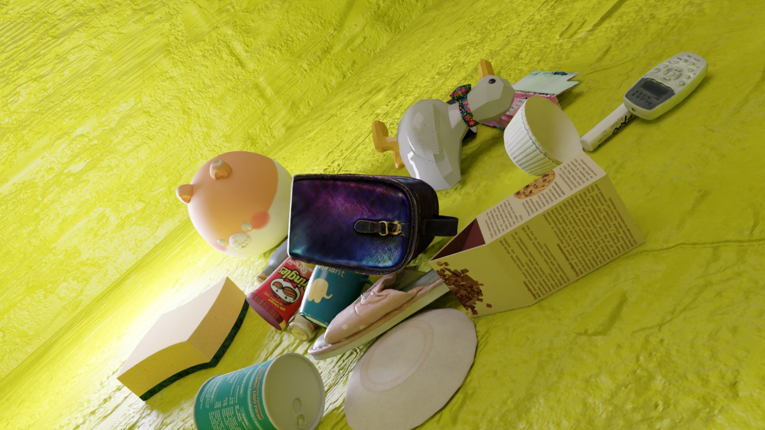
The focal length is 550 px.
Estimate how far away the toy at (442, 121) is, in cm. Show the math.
Endpoints: (378, 152), (505, 79)
Physical size ~ 27.0 cm
Size in pixels = sqrt((505 - 378)**2 + (152 - 79)**2) = 146 px
Depth = focal length * physical size / size in pixels = 550 * 27.0 / 146 = 101.7 cm
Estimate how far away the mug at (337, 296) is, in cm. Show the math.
Endpoints: (345, 270), (322, 327)
Physical size ~ 9.4 cm
Size in pixels = sqrt((345 - 322)**2 + (327 - 270)**2) = 61 px
Depth = focal length * physical size / size in pixels = 550 * 9.4 / 61 = 84.8 cm
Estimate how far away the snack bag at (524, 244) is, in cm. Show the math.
Endpoints: (453, 295), (619, 195)
Physical size ~ 21.6 cm
Size in pixels = sqrt((619 - 453)**2 + (295 - 195)**2) = 194 px
Depth = focal length * physical size / size in pixels = 550 * 21.6 / 194 = 61.2 cm
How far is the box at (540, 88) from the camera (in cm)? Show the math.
Endpoints: (482, 123), (575, 80)
Physical size ~ 19.6 cm
Size in pixels = sqrt((575 - 482)**2 + (123 - 80)**2) = 102 px
Depth = focal length * physical size / size in pixels = 550 * 19.6 / 102 = 105.7 cm
